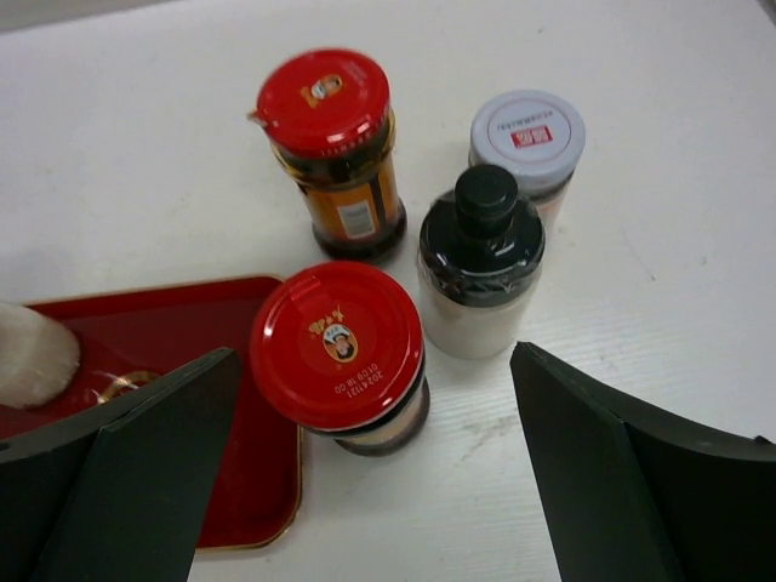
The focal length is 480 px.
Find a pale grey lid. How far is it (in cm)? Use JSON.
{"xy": [526, 132], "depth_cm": 25.7}
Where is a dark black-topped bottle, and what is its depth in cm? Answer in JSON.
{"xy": [480, 254], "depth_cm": 21.0}
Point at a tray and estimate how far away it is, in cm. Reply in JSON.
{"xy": [138, 336], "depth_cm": 33.3}
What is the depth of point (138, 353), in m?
0.328
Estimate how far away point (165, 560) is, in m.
0.099
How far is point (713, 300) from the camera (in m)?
0.307
